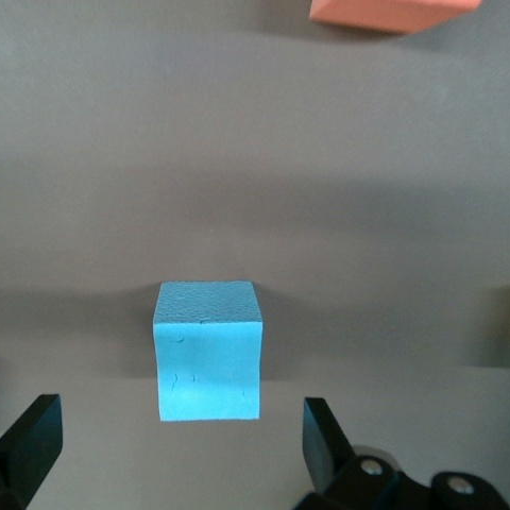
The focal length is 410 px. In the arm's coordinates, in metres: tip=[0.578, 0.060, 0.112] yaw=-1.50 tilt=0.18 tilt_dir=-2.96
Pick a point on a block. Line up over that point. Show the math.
Block: at (207, 350)
Going straight down, the gripper lands at: (189, 339)
Gap right in the picture ≈ 0.010 m
Gap up in the picture ≈ -0.007 m
Picture right, in the arm's axes = (cos(yaw), sin(yaw)) = (cos(-1.50), sin(-1.50)) = (0.071, -0.997)
Picture up, in the arm's axes = (-sin(yaw), cos(yaw)) = (0.997, 0.071)
Move = gap right × picture right + gap up × picture up = 0.010 × (0.071, -0.997) + (-0.007) × (0.997, 0.071) = (-0.006, -0.010) m
New position = tip + move = (0.578, 0.060) + (-0.006, -0.010) = (0.572, 0.050) m
Distance to move = √((-0.006)² + (-0.010)²) = 0.012 m
Lined up before the move (within 0.02 m)? 0.012 < 0.02, so yes
